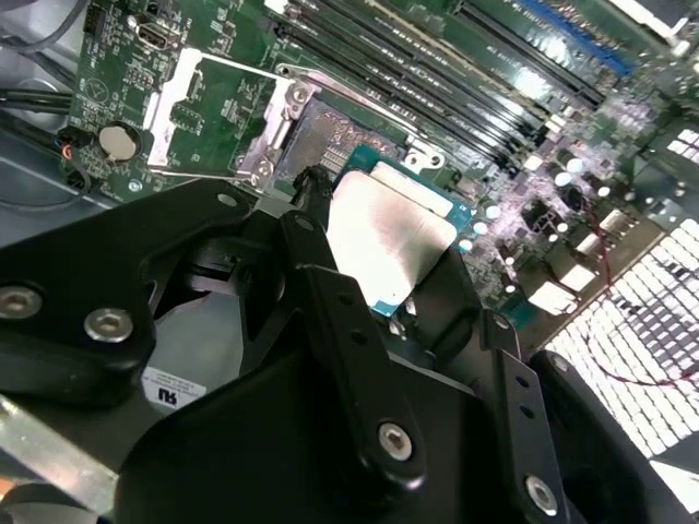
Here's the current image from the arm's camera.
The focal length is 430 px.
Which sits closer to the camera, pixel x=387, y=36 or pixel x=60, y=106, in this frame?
Pixel x=387, y=36.
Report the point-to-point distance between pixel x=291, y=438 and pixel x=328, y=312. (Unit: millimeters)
24 mm.
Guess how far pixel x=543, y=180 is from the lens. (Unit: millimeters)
250 mm.
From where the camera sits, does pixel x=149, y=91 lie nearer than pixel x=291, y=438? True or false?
False.
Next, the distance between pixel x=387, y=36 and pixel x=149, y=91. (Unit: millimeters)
129 mm.
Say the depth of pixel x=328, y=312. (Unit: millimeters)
82 mm.
